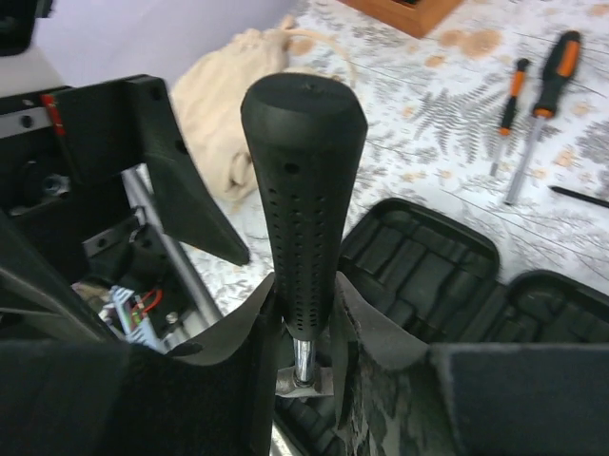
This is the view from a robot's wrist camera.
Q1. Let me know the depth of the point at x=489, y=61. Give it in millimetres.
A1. 438

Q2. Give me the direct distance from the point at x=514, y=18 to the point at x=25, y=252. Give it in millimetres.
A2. 542

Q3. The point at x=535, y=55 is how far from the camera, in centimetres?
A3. 41.4

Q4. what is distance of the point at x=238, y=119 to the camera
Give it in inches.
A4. 21.8

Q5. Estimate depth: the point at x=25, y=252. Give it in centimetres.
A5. 15.1

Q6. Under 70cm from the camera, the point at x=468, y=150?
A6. yep

